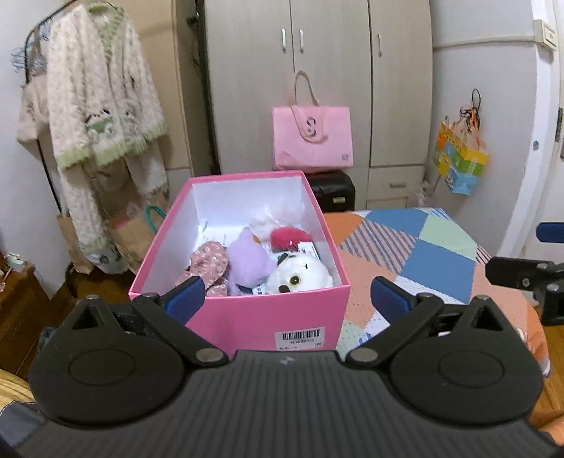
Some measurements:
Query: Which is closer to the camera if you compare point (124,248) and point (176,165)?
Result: point (124,248)
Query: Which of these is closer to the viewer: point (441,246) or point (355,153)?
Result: point (441,246)
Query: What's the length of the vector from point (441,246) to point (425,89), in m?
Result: 1.002 meters
